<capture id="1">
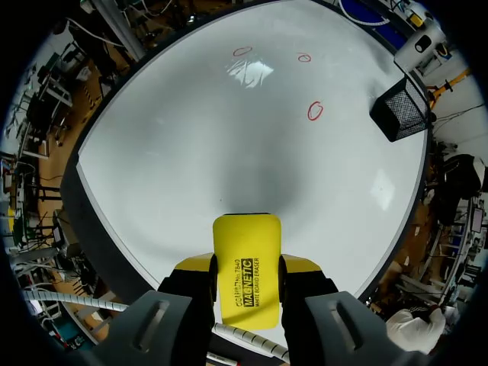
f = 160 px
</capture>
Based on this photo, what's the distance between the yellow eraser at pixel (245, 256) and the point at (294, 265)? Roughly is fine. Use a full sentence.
The vector from the yellow eraser at pixel (245, 256) to the point at (294, 265) has a length of 3 cm.
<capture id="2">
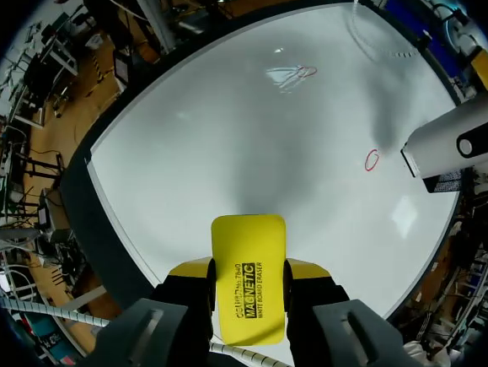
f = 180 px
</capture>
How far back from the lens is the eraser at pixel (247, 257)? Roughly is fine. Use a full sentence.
The eraser at pixel (247, 257) appears at a camera distance of 10 cm.
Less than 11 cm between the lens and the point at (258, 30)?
no
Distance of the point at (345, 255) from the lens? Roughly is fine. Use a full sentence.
The z-distance from the camera to the point at (345, 255) is 19 cm.
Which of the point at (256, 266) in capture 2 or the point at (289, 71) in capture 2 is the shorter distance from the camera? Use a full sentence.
Between the point at (289, 71) in capture 2 and the point at (256, 266) in capture 2, the nearer to the camera turns out to be the point at (256, 266) in capture 2.
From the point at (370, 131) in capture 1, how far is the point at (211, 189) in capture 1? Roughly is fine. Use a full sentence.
The real-world distance between the point at (370, 131) in capture 1 and the point at (211, 189) in capture 1 is approximately 26 cm.
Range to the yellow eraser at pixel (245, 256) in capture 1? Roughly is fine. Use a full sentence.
The camera is separated from the yellow eraser at pixel (245, 256) in capture 1 by 10 cm.
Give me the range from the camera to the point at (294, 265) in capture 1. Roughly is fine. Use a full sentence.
The estimated depth of the point at (294, 265) in capture 1 from the camera is 8 cm.
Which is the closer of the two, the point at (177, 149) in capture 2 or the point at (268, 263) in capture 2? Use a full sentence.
Measured from the camera, the closer of the point at (177, 149) in capture 2 and the point at (268, 263) in capture 2 is the point at (268, 263) in capture 2.
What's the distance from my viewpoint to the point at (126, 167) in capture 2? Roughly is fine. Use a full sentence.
The point at (126, 167) in capture 2 lies at roughly 22 cm from the camera.
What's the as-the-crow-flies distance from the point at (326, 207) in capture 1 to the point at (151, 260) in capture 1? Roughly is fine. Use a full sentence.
The actual distance between the point at (326, 207) in capture 1 and the point at (151, 260) in capture 1 is close to 25 cm.
